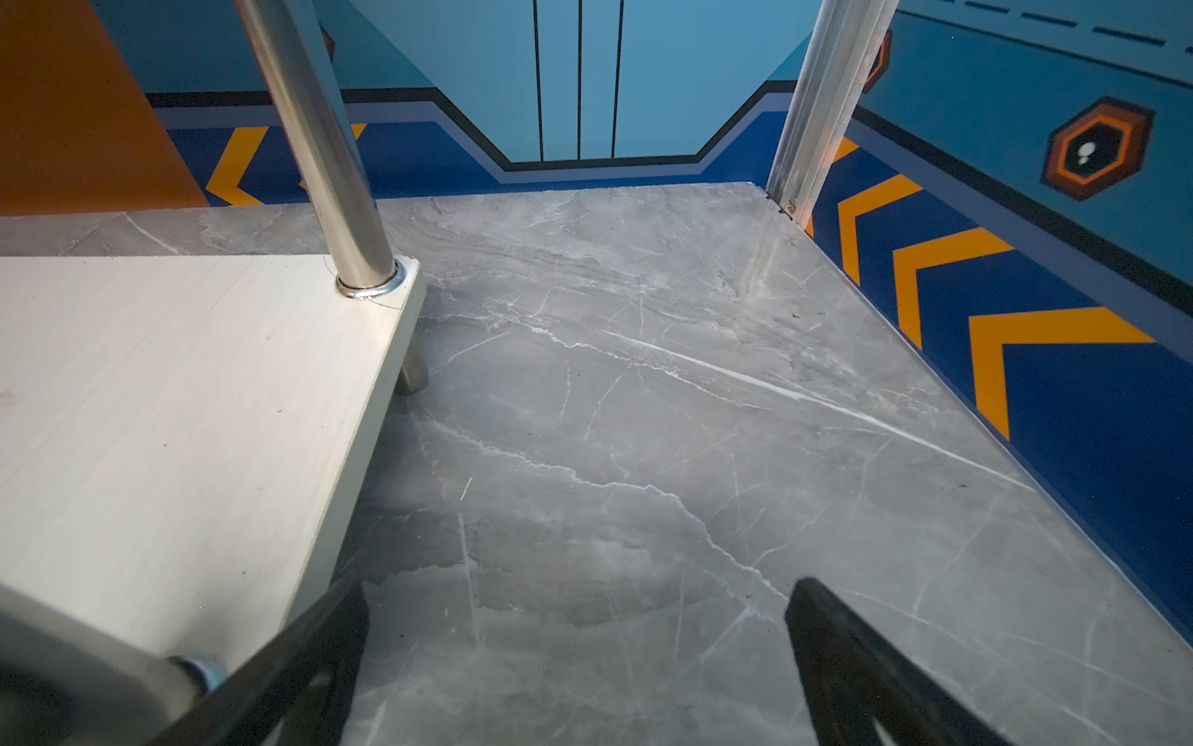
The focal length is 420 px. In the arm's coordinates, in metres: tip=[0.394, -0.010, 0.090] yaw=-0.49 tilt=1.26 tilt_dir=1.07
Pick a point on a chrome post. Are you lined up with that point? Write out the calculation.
Chrome post: at (370, 260)
Going straight down, the gripper lands at: (575, 679)
Gap right in the picture ≈ -0.091 m
Gap up in the picture ≈ 0.130 m
Picture right, in the arm's axes = (cos(yaw), sin(yaw)) = (cos(-0.49), sin(-0.49)) = (0.882, -0.471)
Picture up, in the arm's axes = (-sin(yaw), cos(yaw)) = (0.471, 0.882)
Move = gap right * picture right + gap up * picture up = -0.091 * (0.882, -0.471) + 0.130 * (0.471, 0.882) = (-0.019, 0.158) m
Target = tip + move = (0.394, -0.010) + (-0.019, 0.158) = (0.375, 0.148) m
Length of the move = sqrt((-0.019)^2 + 0.158^2) = 0.159 m
Lined up (within 0.02 m)? 0.159 >= 0.02, so no
